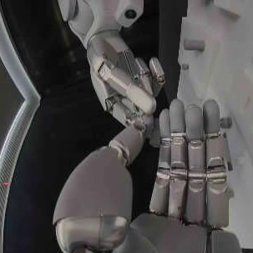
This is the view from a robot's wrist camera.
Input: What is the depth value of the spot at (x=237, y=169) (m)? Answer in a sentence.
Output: The range from the camera to the spot at (x=237, y=169) is 0.102 m.
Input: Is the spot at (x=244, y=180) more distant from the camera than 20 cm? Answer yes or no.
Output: No
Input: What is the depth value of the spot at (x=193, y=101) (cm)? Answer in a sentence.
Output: The spot at (x=193, y=101) has a depth from the camera of 25.4 cm.
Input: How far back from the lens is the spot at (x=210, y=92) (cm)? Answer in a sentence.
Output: The distance from the camera to the spot at (x=210, y=92) is 16.5 cm.
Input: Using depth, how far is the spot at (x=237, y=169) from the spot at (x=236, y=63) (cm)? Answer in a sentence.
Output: The vector from the spot at (x=237, y=169) to the spot at (x=236, y=63) has a length of 11.7 cm.
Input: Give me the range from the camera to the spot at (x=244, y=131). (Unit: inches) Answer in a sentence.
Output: The distance between the lens and the spot at (x=244, y=131) is 3.4 in.
